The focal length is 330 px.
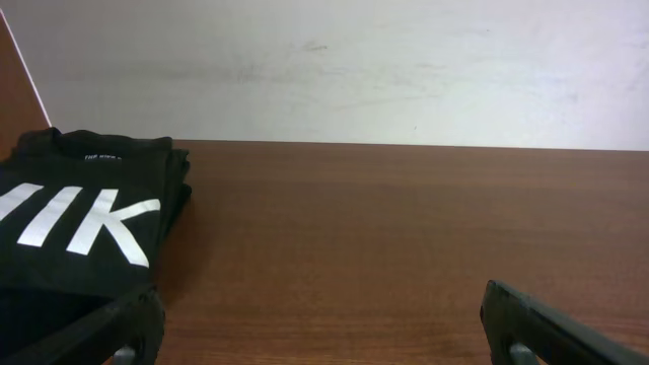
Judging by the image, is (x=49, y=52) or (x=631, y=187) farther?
(x=49, y=52)

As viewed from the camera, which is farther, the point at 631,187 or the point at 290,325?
the point at 631,187

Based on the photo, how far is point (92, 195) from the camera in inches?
12.00

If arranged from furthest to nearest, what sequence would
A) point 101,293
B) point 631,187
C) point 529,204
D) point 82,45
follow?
point 82,45 → point 631,187 → point 529,204 → point 101,293

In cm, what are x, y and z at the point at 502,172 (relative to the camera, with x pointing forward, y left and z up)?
(53.6, -28.9, 1.7)

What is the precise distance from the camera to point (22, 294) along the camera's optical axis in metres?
0.255

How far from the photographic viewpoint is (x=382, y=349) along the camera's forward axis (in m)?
0.264

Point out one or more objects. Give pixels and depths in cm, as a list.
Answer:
- wall (335, 71): 56.7 cm

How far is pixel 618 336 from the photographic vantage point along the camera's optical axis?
27.8 centimetres

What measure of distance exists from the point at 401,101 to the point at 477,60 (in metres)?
0.141

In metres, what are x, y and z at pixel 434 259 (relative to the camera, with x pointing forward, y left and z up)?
(0.358, -0.119, -0.082)

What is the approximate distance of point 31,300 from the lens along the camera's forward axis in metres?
0.257

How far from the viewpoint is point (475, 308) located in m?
0.301

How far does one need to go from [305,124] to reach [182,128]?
9.25 inches

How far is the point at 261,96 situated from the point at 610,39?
589 millimetres

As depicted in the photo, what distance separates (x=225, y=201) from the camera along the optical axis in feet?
1.472

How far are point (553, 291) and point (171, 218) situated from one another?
43.0 cm

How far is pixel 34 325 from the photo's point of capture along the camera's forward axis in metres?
0.252
